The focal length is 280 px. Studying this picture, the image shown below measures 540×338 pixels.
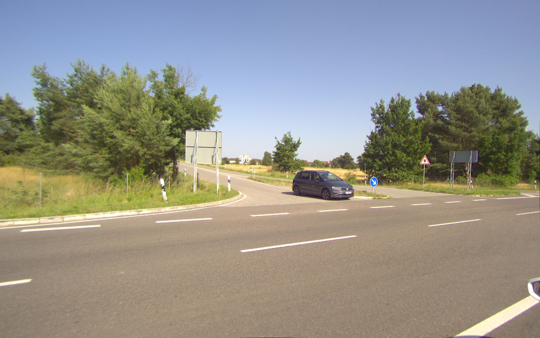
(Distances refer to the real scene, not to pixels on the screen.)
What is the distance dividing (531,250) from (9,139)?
64.3 meters

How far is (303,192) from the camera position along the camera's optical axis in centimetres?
1813

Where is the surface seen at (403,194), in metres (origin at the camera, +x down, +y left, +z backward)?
(1.48, -8.59, -18.06)

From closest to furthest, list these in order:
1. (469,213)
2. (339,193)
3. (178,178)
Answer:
1. (469,213)
2. (339,193)
3. (178,178)

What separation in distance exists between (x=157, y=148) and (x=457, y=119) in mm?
41424

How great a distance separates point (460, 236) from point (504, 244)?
2.70ft

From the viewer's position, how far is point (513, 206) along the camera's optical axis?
41.9ft

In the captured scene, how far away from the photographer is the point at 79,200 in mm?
10355

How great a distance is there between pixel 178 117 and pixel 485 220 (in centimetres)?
1647

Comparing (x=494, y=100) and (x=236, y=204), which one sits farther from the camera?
(x=494, y=100)

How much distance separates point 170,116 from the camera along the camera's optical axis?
1824cm

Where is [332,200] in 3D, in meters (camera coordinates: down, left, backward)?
(1.45, -3.18, -14.46)

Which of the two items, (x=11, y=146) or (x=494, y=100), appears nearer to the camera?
(x=494, y=100)

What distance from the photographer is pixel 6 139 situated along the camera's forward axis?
45452 millimetres

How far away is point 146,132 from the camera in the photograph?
1439 centimetres

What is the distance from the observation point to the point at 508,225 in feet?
26.7

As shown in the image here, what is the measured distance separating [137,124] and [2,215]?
7911mm

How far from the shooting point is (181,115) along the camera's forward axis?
17.5 m

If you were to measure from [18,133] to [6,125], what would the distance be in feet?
10.7

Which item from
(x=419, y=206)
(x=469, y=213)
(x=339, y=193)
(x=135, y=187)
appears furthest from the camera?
(x=339, y=193)

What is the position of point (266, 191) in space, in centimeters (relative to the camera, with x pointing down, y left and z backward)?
(134, 38, -1840)

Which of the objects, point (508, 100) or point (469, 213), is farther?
point (508, 100)

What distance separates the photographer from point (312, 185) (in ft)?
53.1
